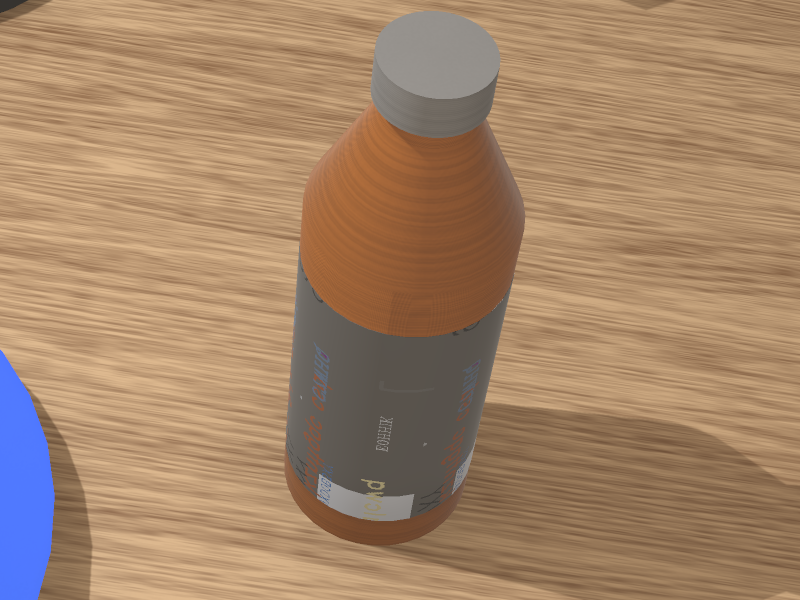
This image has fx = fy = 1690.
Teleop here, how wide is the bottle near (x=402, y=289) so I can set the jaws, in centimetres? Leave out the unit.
5.7
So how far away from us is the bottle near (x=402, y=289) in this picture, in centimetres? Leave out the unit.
42.6
